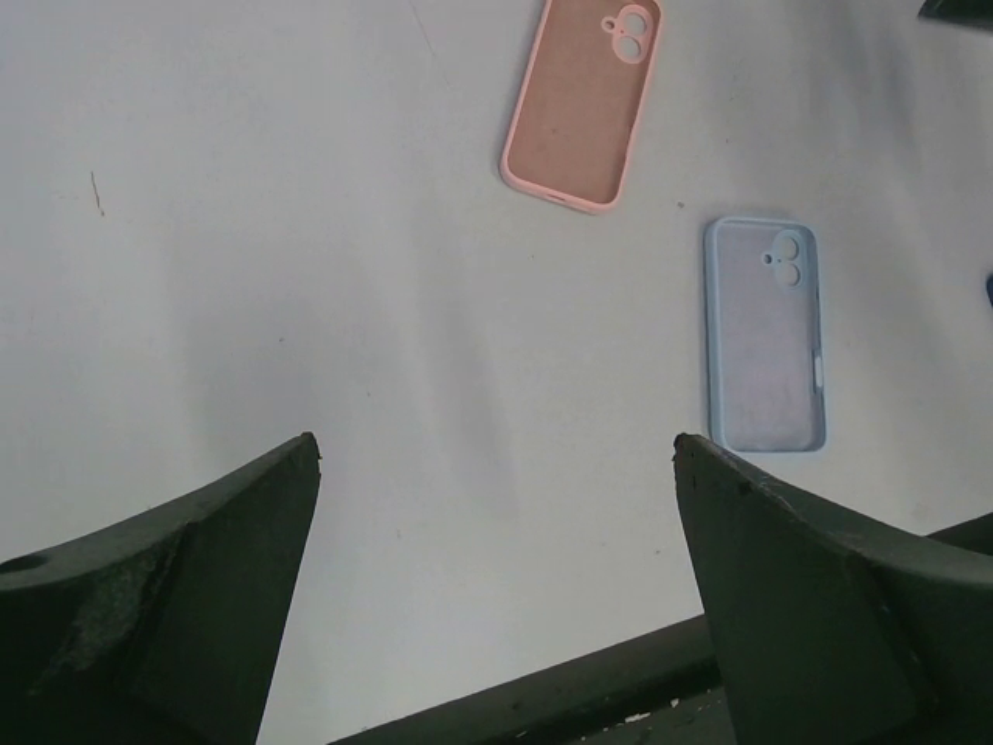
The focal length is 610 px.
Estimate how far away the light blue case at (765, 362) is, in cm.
39.5
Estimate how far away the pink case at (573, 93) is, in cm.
38.8
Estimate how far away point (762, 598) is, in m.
0.099
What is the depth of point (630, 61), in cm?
38.5
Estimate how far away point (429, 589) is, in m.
0.335
